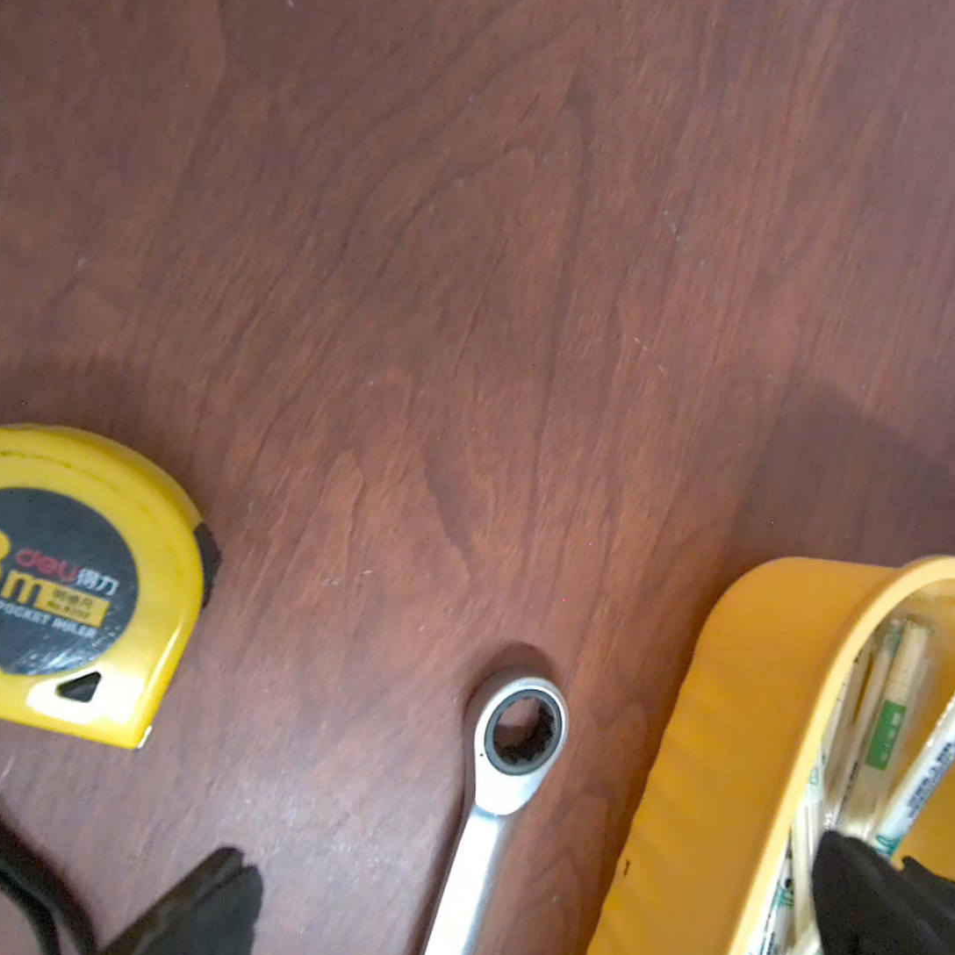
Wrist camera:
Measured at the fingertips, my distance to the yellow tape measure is 109mm.
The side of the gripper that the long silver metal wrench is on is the left.
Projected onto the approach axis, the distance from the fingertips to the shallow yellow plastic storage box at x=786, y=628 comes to 86mm.
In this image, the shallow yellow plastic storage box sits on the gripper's right.
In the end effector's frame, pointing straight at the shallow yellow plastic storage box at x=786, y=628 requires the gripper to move down.
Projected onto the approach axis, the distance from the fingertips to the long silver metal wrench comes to 65mm.
